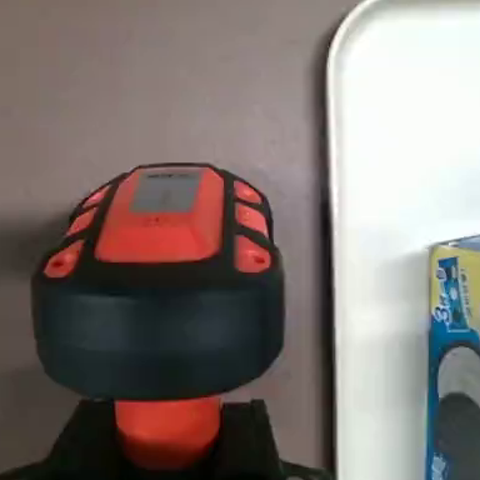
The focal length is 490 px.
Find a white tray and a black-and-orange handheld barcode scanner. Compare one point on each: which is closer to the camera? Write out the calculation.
White tray: at (464, 83), depth ≈ 21.4 cm
Black-and-orange handheld barcode scanner: at (158, 299), depth ≈ 8.8 cm
Compare the depths: 8.8 < 21.4
Closer: black-and-orange handheld barcode scanner
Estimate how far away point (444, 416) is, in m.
0.222
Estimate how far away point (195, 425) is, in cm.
11.5
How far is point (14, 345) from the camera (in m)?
0.236
